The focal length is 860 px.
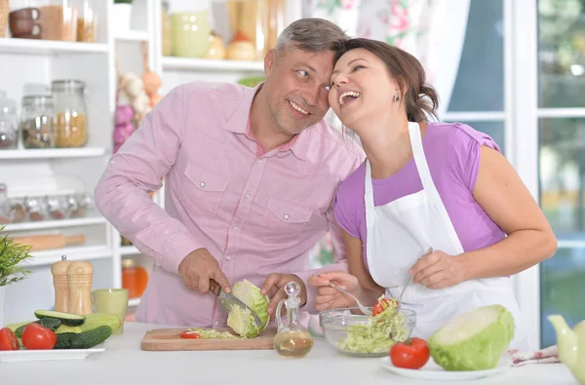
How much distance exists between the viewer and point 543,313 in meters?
4.24

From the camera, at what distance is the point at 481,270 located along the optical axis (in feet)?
6.68

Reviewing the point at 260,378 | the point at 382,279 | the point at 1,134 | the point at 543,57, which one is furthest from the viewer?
the point at 543,57

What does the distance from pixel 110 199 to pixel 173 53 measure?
163 centimetres

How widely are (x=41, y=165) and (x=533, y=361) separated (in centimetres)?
252

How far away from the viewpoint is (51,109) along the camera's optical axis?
345 cm

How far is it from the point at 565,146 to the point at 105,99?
2.21m

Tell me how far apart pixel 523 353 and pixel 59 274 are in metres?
1.20

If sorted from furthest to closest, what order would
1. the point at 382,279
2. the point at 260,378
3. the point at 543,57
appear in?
the point at 543,57 → the point at 382,279 → the point at 260,378

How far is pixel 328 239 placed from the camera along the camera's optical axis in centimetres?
420

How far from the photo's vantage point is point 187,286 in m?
2.35

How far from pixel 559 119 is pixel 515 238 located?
2.32 m

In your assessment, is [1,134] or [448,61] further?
[448,61]

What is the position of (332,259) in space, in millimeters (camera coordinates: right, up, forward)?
(197, -327, 4195)

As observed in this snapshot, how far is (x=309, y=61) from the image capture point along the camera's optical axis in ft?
7.99

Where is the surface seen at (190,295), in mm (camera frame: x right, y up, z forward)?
(-316, -320, 2672)

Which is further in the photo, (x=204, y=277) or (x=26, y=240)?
(x=26, y=240)

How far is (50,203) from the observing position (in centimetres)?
346

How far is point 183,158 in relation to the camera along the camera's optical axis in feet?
8.63

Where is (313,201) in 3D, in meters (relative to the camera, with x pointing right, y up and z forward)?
(0.06, -0.03, 2.62)

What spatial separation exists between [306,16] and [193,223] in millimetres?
2018

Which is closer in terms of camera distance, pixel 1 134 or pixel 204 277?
pixel 204 277

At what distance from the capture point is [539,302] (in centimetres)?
420
